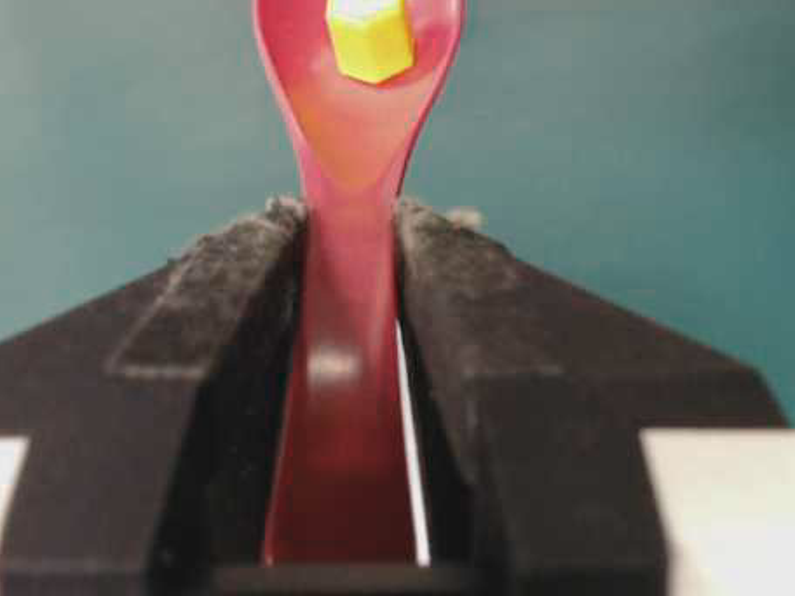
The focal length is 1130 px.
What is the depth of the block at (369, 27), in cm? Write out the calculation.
Real span ~ 1.2 cm
Edges: (330, 34), (407, 21)
Span in pixels = sqrt((407 - 330)**2 + (34 - 21)**2) = 78 px
Depth = focal length * real span / span in pixels = 1130 * 1.2 / 78 = 17.4 cm
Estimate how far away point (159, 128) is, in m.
0.551
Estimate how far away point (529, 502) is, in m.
0.077
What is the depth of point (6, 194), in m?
0.531
